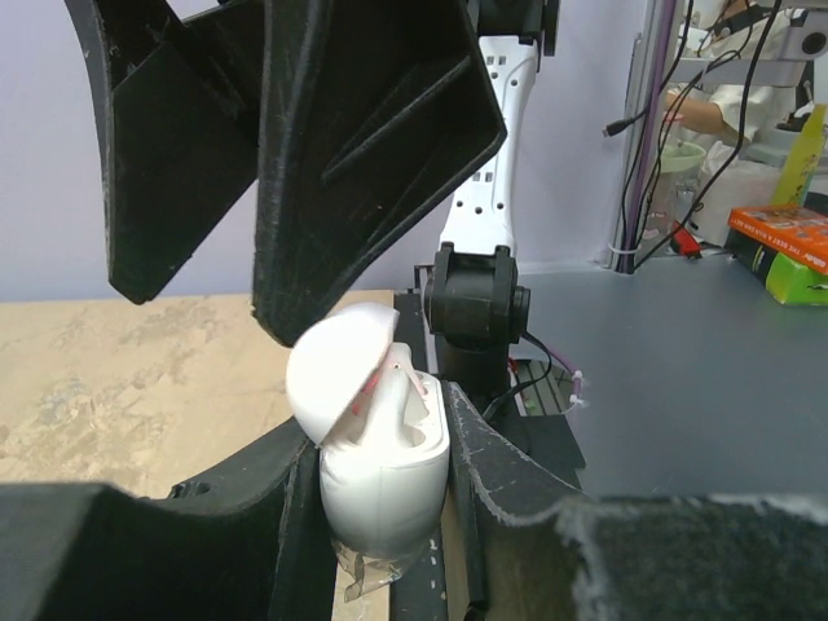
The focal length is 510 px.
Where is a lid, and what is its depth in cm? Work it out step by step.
Position in the image: (331, 361)
Opposite edges: (293, 413), (375, 303)
Span in the image = √((375 − 293)² + (413 − 303)²) = 137 px
Real span ≈ 2.7 cm
Distance = focal length × real span ÷ span in the image = 510 × 2.7 ÷ 137 = 10.1 cm
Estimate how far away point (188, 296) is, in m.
0.708
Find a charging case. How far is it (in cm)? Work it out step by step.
Position in the image: (371, 413)
Opposite edges: (338, 312), (416, 551)
Span in the image = √((416 − 338)² + (551 − 312)²) = 251 px
Real span ≈ 4.7 cm
Distance = focal length × real span ÷ span in the image = 510 × 4.7 ÷ 251 = 9.5 cm
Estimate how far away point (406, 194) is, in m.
0.132
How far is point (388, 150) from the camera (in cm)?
12.4
